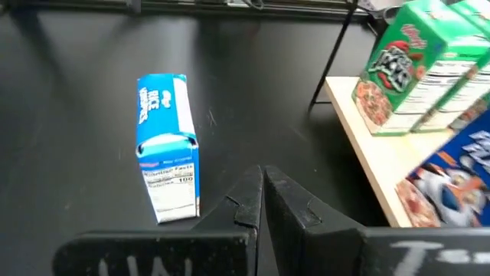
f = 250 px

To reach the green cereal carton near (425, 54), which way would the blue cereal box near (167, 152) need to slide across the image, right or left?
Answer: right
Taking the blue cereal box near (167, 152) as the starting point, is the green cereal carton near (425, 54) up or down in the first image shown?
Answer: up
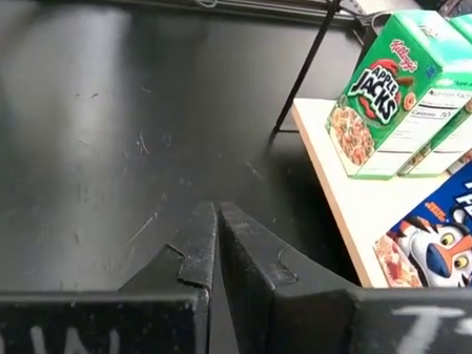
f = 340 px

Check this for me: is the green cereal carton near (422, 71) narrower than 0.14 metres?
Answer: yes
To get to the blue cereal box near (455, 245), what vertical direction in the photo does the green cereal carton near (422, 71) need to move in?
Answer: down
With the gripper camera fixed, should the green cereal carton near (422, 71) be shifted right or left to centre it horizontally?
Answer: left
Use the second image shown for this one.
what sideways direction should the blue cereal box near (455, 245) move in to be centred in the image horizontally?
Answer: left
